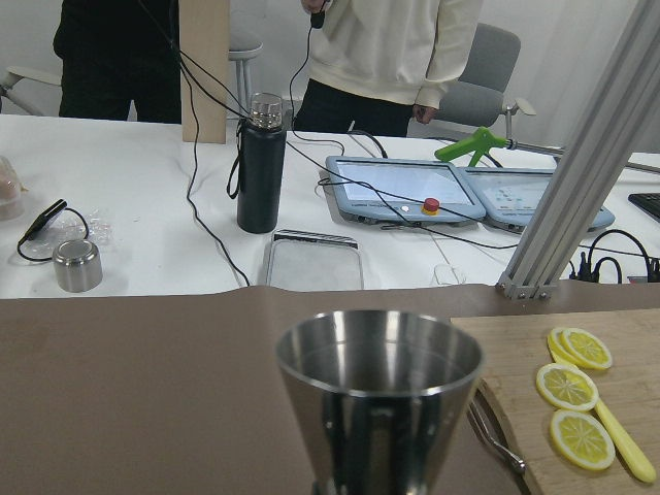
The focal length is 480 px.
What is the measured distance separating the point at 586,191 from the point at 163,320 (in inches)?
18.82

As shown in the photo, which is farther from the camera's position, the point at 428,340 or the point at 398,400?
the point at 428,340

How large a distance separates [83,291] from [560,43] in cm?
264.7

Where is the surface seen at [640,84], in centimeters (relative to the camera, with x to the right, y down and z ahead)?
(29.8, -16.0, 45.7)

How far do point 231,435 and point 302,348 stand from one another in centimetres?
21.2

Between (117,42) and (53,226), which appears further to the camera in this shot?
(117,42)

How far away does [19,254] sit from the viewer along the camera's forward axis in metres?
0.69

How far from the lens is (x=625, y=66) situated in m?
0.45

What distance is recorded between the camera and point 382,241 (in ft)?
2.84

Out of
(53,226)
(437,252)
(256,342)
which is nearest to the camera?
(256,342)

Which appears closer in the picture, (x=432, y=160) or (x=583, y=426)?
(x=583, y=426)

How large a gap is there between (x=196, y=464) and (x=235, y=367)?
10.1cm

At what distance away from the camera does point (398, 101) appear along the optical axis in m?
1.40

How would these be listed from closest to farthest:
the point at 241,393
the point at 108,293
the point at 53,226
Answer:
the point at 241,393 → the point at 108,293 → the point at 53,226

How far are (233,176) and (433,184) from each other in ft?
1.36

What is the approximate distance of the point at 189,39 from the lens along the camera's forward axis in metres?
0.92

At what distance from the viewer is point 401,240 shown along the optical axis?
0.88 metres

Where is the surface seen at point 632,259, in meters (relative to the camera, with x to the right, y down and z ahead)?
(0.591, 0.018, 0.936)

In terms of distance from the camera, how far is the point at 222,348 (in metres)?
0.49

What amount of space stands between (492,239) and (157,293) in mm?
616

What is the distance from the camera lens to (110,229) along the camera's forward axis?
76.9 centimetres

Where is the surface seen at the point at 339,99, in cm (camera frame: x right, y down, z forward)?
(2.7, -44.1, 140.1)

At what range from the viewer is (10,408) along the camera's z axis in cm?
40.1
